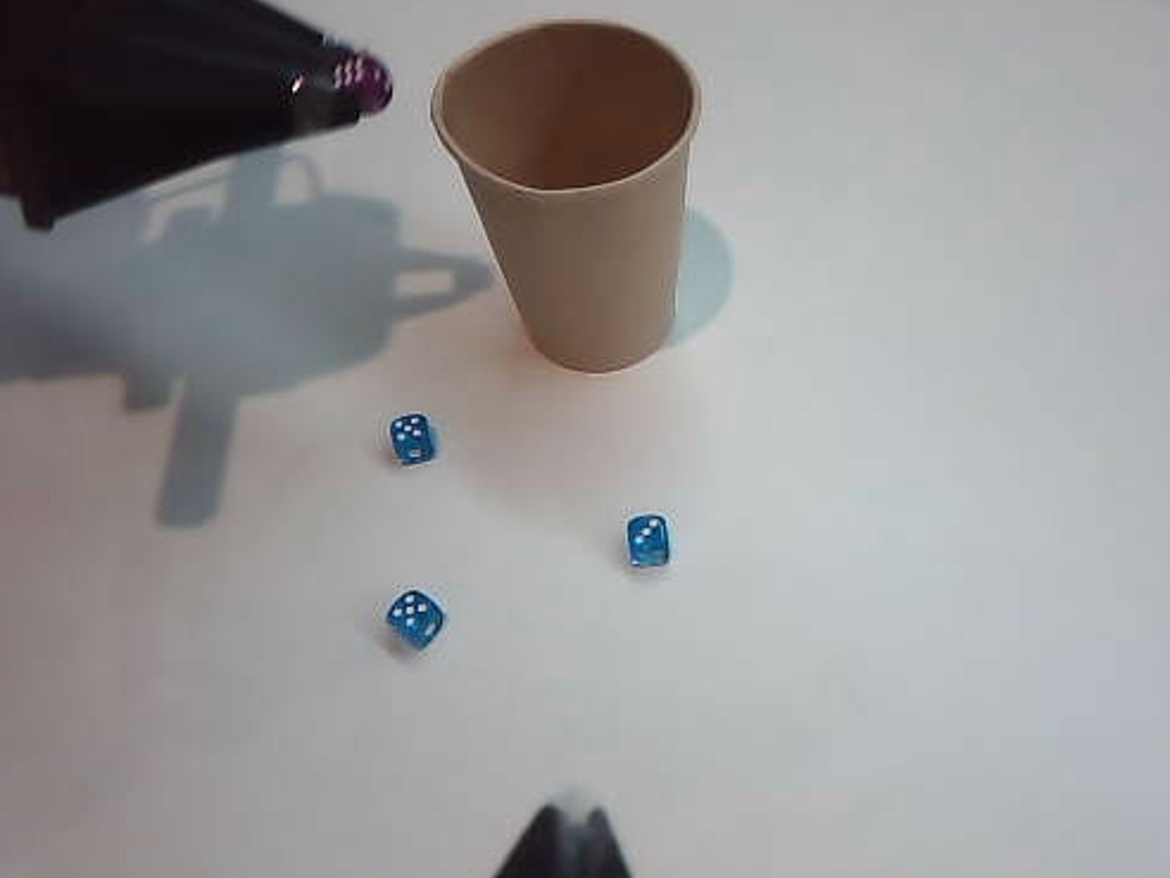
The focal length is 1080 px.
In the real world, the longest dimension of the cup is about 10.4 cm.
